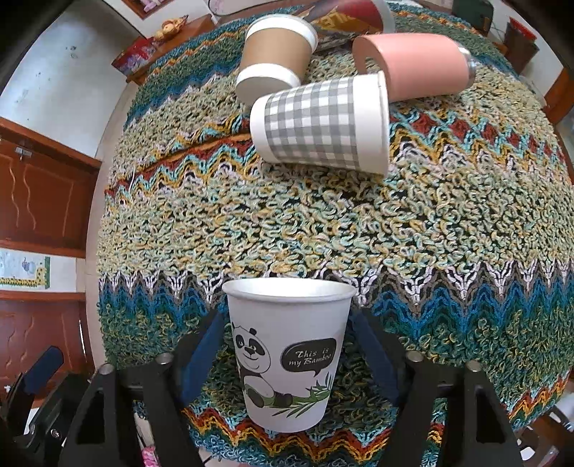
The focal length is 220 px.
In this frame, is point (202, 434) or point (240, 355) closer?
point (240, 355)

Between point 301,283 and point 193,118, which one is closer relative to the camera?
point 301,283

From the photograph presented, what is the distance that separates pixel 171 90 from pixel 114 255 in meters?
0.252

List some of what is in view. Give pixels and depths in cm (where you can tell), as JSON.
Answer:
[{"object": "pink tumbler", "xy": [416, 68]}, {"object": "grey-checked cup", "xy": [319, 124], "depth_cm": 10.6}, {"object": "shaggy zigzag-patterned cloth", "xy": [323, 230], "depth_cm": 15.6}, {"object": "red printed cup", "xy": [352, 14]}, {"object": "white paper cup", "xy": [288, 353], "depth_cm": 9.1}]

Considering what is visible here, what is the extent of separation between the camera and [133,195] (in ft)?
0.719

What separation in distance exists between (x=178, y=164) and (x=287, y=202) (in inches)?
5.22

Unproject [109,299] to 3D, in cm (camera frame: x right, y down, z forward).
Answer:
(-24.2, 6.1, 21.8)

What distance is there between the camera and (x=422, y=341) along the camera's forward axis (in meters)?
0.130

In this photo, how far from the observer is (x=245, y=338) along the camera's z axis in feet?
0.318

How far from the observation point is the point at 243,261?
171 mm

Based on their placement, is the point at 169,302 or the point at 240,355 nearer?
the point at 240,355

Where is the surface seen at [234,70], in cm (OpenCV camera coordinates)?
(-7.0, -23.0, 20.1)

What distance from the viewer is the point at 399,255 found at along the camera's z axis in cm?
14.1

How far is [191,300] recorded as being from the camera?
0.596ft

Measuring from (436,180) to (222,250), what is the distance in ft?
0.588

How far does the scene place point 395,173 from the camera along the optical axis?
14.5 cm

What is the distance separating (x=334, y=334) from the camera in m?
0.099

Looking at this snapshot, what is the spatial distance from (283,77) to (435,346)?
0.742ft
